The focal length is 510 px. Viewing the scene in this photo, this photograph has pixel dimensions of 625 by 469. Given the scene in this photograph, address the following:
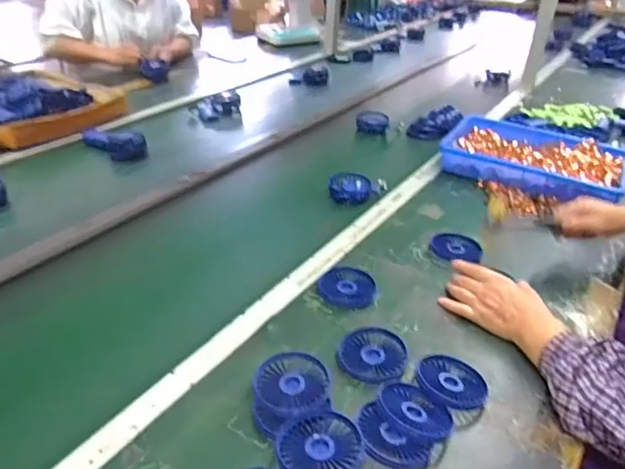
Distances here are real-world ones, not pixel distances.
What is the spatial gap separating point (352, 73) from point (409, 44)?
0.521 m

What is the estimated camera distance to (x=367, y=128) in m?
1.322

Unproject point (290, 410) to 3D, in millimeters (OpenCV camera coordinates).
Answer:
(-23, 191, 556)

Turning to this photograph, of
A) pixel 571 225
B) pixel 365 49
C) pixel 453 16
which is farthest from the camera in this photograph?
pixel 453 16

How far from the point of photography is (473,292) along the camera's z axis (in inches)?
28.11

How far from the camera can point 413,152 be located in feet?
4.382

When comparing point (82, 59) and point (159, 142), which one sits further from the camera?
point (82, 59)

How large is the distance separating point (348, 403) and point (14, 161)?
3.017 ft

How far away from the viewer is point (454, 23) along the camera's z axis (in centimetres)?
260.6

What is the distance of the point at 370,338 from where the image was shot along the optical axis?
2.154ft

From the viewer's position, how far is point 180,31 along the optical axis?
1916 mm

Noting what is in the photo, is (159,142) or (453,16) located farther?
(453,16)

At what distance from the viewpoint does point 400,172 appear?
1.347 metres

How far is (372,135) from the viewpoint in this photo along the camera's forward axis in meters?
1.336

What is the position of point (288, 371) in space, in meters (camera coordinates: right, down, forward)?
(-0.028, 0.160, 0.600)

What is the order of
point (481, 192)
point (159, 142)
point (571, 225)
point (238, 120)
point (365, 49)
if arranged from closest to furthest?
point (571, 225), point (481, 192), point (159, 142), point (238, 120), point (365, 49)

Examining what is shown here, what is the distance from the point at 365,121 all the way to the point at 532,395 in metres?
0.865

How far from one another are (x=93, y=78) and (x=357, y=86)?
897 mm

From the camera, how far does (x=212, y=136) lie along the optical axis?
1329 mm

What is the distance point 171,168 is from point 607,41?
188.9 cm

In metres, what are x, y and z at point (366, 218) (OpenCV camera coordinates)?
(0.099, -0.030, 0.946)

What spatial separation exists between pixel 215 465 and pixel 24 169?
855mm

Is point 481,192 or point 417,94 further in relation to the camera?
point 417,94
